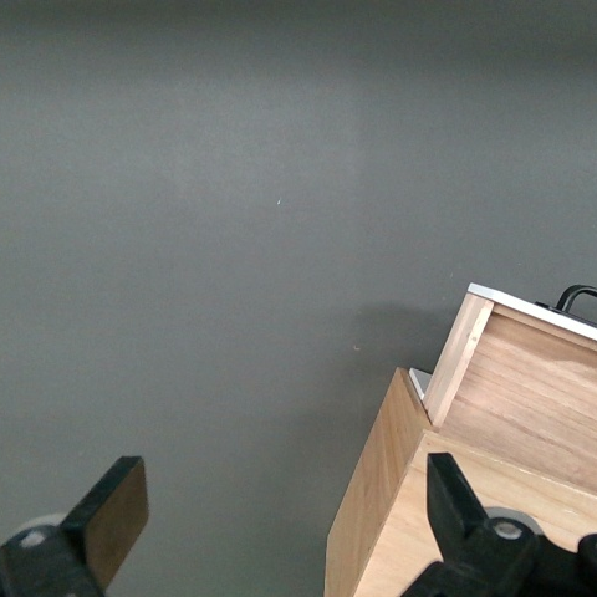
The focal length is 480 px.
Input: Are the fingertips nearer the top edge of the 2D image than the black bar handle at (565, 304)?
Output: no
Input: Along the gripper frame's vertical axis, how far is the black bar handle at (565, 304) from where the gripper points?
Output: up: 3.8 centimetres
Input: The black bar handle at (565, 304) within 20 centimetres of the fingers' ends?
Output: no
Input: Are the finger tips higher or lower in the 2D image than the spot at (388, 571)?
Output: higher
